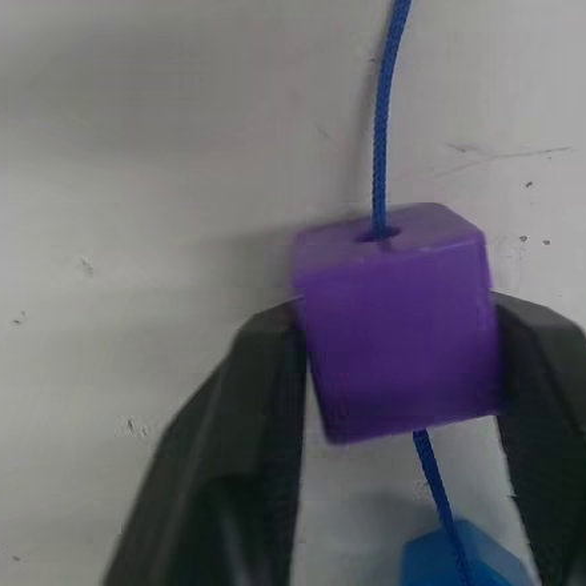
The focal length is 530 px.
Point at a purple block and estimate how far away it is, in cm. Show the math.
Location: (397, 316)
Edges: (383, 240), (423, 426)
Size in pixels = √((423 − 383)² + (426 − 240)²) = 190 px
Real size ≈ 3.1 cm
Depth = focal length × real size ÷ size in pixels = 530 × 3.1 ÷ 190 = 8.6 cm
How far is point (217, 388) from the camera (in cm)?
6.9
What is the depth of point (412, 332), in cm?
8.1
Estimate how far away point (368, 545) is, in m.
0.116
